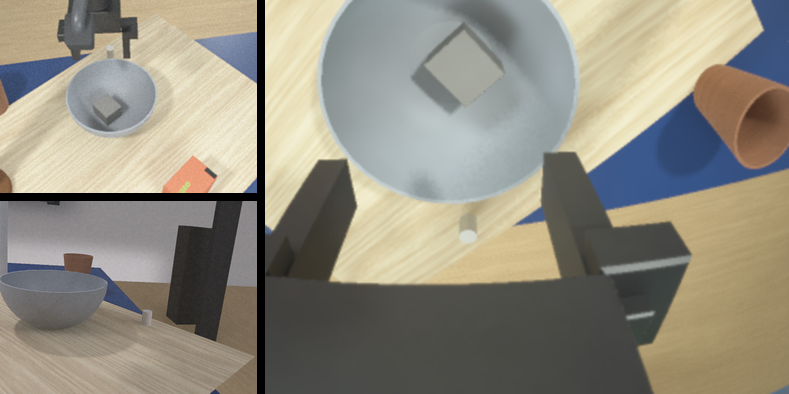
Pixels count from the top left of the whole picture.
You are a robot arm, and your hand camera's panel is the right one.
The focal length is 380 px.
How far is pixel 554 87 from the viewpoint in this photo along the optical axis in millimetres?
262

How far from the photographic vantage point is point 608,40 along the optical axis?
28.7 cm

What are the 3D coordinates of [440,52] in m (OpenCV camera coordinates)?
(-0.057, -0.096, 0.239)

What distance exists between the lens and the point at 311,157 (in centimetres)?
31.2

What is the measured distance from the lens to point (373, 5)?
21.4cm

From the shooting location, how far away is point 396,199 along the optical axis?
0.350 m

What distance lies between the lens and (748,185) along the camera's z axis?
1.593m

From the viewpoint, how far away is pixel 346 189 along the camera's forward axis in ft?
0.375

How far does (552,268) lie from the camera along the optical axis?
1.692 m

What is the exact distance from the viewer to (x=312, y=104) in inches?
11.13

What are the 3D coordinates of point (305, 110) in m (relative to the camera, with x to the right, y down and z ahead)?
(-0.189, -0.071, 0.285)

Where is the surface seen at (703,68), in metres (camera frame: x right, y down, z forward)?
(0.165, -0.110, 0.313)
